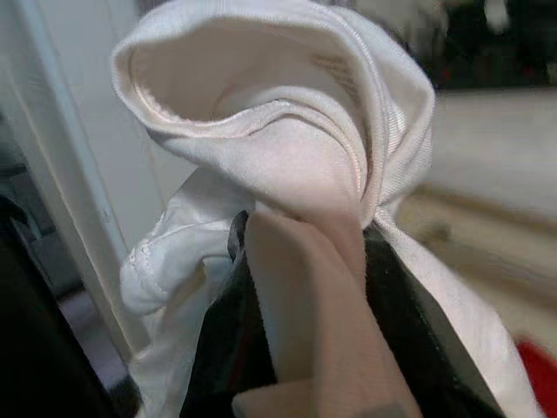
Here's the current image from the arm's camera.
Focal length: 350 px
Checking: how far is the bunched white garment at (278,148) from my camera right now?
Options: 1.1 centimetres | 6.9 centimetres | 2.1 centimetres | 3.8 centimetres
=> 6.9 centimetres
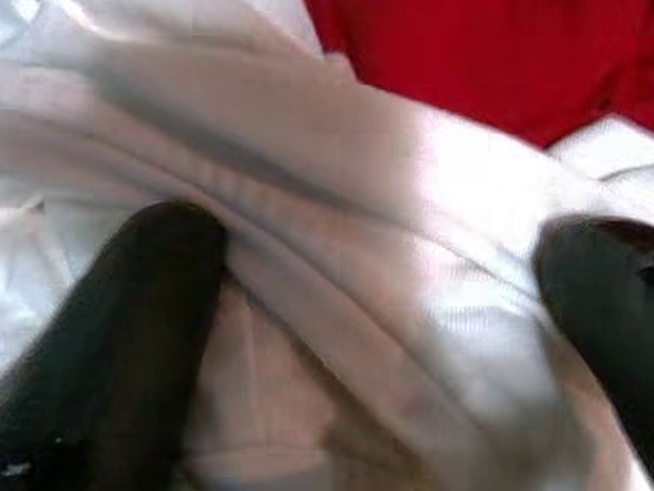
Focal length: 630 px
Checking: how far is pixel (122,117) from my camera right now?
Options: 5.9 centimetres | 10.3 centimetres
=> 10.3 centimetres
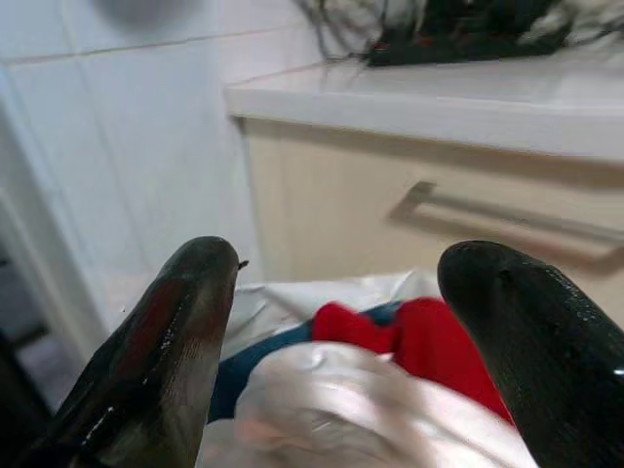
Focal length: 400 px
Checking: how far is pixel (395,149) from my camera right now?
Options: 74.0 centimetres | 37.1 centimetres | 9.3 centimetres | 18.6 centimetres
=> 37.1 centimetres
